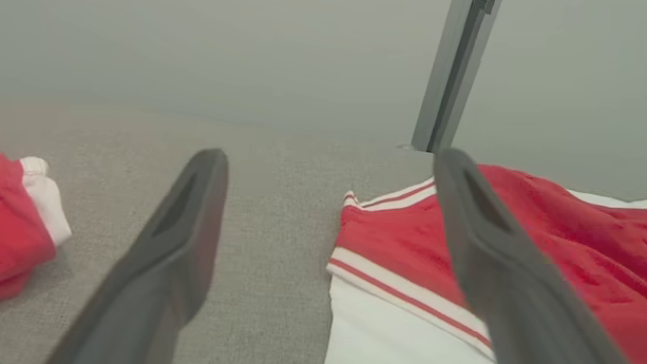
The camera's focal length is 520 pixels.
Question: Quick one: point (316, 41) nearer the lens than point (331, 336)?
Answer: no

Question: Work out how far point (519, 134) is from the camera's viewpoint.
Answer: Point (519, 134) sits about 0.821 m away.

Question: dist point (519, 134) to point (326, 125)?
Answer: My estimate is 0.313 m.

